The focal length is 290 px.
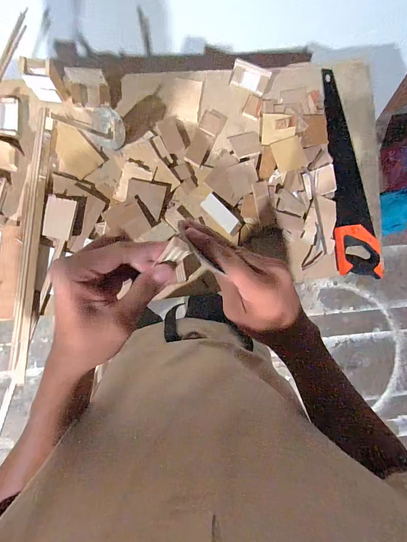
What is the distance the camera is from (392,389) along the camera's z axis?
1.61 meters

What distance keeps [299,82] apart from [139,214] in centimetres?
51.1

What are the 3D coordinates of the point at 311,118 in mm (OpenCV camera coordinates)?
(260, -366, 686)

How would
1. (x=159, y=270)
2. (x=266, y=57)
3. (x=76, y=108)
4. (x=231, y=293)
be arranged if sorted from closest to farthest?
(x=159, y=270)
(x=231, y=293)
(x=76, y=108)
(x=266, y=57)

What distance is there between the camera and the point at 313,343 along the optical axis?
33.8cm

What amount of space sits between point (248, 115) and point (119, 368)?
2.059 feet

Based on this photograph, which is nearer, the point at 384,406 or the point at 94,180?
the point at 94,180

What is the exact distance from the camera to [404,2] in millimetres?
908

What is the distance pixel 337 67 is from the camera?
683mm

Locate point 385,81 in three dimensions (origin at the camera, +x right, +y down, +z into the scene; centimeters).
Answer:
(70.9, -73.8, 111.0)

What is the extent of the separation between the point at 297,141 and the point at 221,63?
0.61 meters

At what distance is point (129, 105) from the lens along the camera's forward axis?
25.50 inches

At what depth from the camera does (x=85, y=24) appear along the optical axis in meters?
0.94

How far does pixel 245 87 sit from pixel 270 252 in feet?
1.28

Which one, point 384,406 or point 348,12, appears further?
point 384,406

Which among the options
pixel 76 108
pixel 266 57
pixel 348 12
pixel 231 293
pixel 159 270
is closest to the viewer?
pixel 159 270

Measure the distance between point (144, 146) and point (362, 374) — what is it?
1.64m

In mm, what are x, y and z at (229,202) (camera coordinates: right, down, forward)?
(61, -163, 678)

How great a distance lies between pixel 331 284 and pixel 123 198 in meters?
1.25

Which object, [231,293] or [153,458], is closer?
[153,458]

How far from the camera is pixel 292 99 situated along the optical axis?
0.69 m

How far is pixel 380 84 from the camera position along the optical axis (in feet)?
3.68

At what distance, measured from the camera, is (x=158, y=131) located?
65.1 cm
